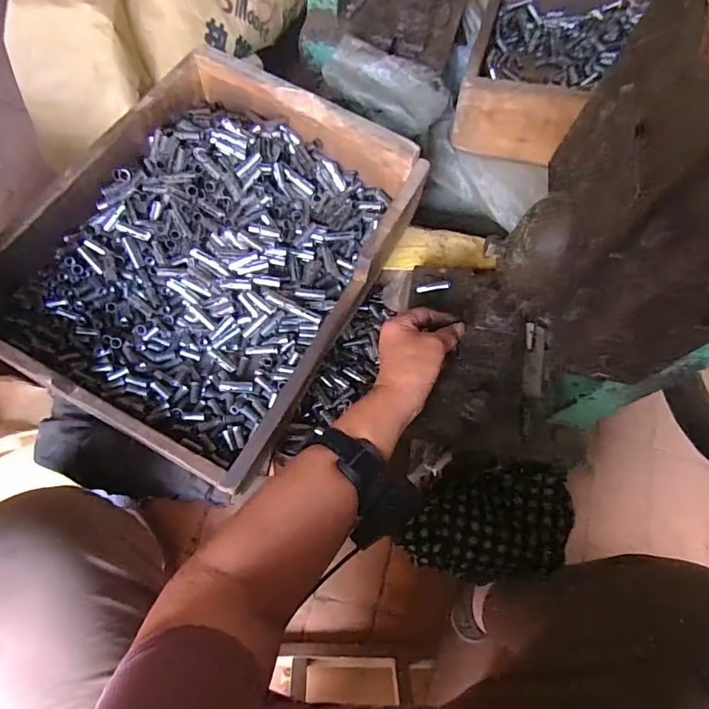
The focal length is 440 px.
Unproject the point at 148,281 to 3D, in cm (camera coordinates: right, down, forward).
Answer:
(-25.1, -8.7, 53.1)

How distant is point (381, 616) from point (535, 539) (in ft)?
1.28

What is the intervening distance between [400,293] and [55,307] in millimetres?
427

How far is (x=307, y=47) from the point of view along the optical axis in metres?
0.68

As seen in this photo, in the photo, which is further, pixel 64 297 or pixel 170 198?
pixel 170 198

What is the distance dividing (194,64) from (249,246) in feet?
0.80

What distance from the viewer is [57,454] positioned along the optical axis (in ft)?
1.55

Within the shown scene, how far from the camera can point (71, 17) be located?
65.0 cm

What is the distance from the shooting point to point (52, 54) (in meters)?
0.67

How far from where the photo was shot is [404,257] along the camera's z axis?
24.09 inches

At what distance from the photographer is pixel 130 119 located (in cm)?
52.4

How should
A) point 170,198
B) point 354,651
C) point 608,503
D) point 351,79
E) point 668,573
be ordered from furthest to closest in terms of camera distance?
1. point 608,503
2. point 354,651
3. point 351,79
4. point 170,198
5. point 668,573

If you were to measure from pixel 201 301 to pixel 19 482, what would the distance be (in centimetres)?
69.2

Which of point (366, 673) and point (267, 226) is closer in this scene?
point (267, 226)

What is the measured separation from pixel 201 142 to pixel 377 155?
21.2 centimetres

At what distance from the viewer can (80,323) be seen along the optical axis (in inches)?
19.27

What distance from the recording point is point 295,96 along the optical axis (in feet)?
1.80

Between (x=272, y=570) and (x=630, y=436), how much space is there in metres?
0.89

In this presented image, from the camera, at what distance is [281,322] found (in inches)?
21.16

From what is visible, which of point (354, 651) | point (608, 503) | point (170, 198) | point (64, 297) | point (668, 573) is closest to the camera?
point (668, 573)

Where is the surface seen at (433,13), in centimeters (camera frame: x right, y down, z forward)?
(11.2, -49.4, 69.1)

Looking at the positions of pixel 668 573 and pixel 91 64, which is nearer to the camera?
pixel 668 573

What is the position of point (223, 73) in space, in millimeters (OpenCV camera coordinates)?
(-162, -342, 561)
